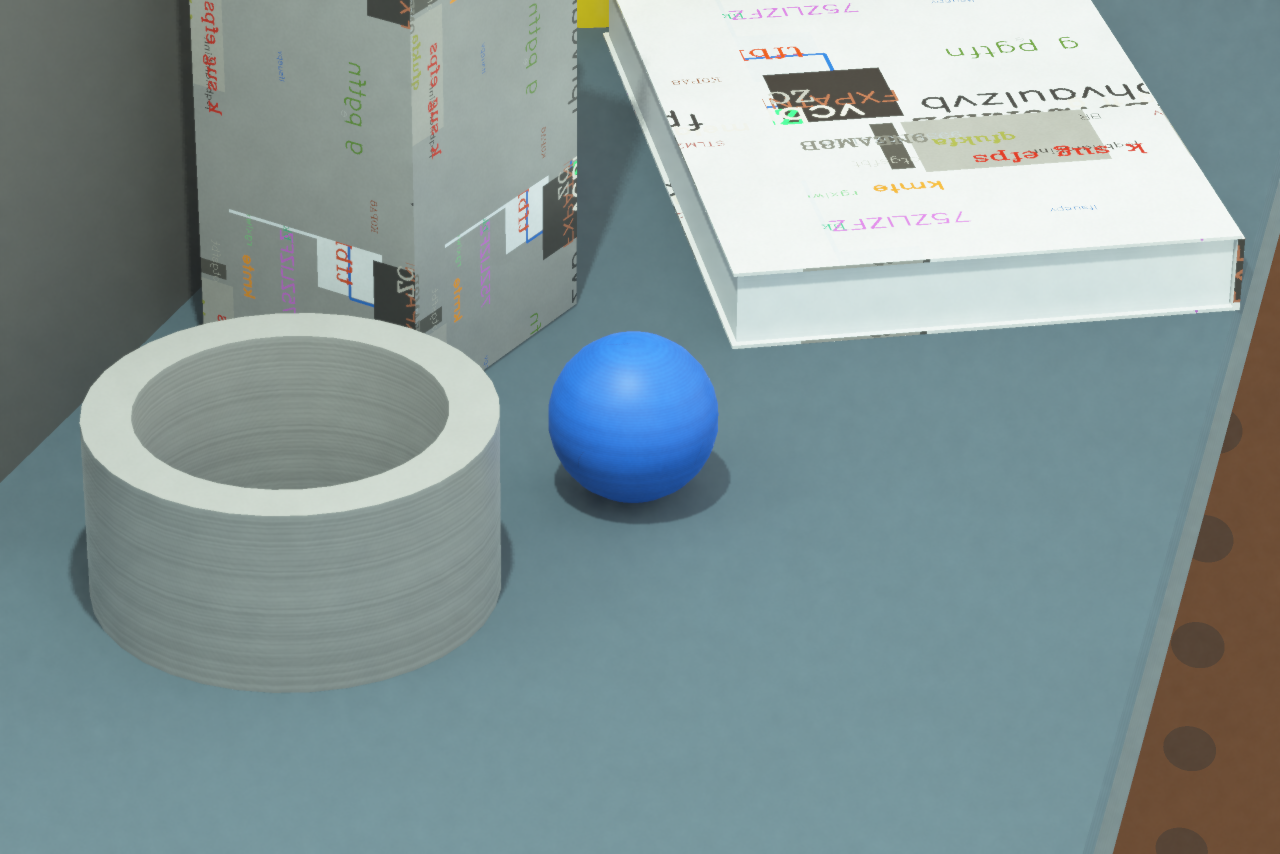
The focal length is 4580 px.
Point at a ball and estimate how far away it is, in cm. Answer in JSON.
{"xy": [633, 417], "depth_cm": 112.6}
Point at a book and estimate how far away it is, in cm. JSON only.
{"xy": [919, 167], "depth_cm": 127.1}
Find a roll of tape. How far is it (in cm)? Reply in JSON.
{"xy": [296, 551], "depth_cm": 105.6}
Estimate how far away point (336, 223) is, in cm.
117.6
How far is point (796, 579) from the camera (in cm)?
112.1
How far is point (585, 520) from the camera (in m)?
1.145
